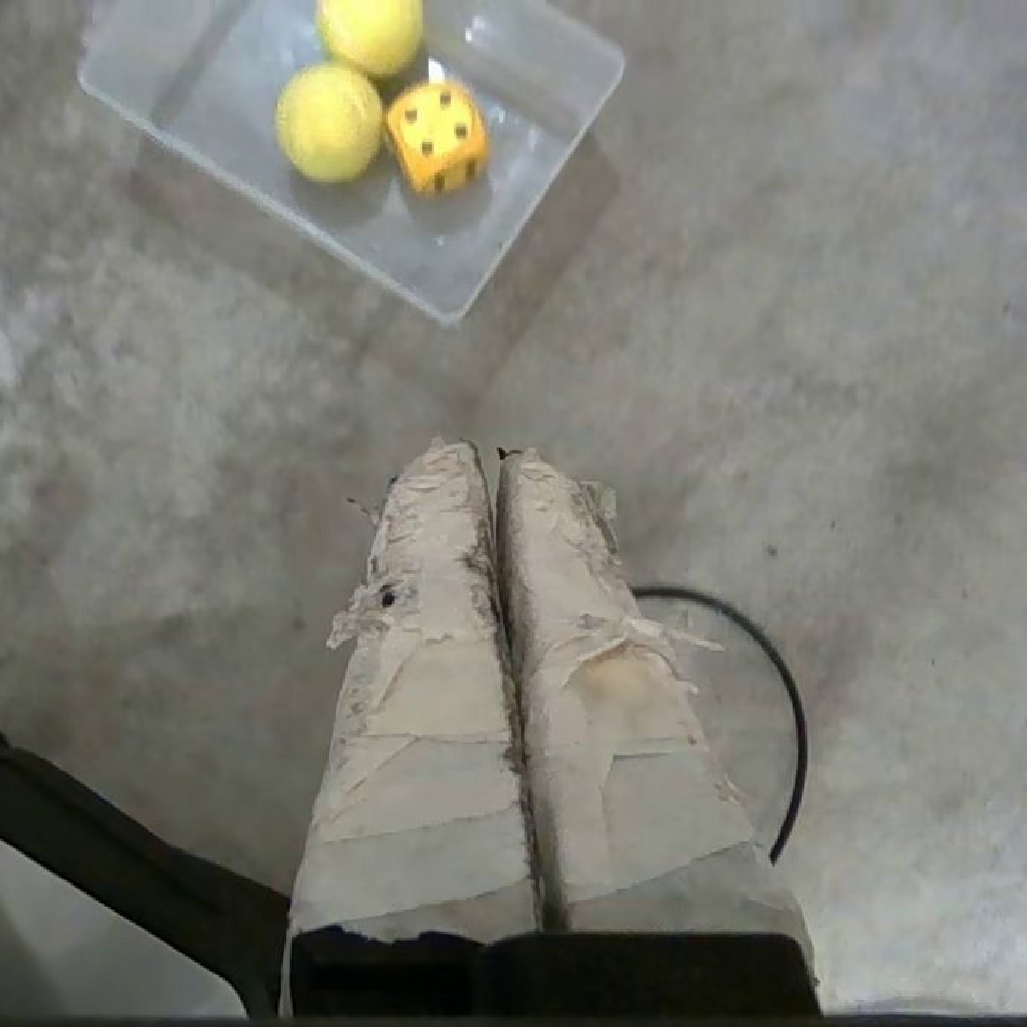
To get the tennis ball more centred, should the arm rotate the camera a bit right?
no
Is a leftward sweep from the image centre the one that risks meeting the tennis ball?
yes
